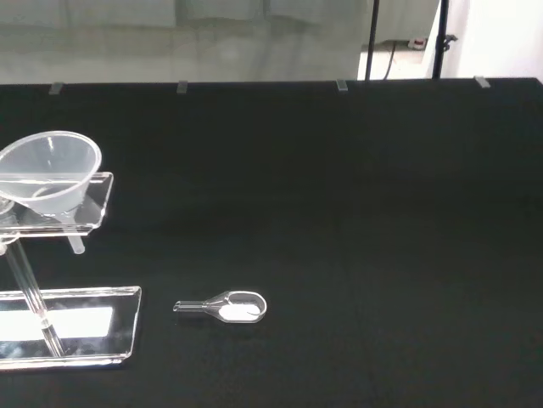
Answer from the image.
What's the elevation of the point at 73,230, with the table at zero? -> roughly 180 mm
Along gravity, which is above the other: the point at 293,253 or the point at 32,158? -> the point at 32,158
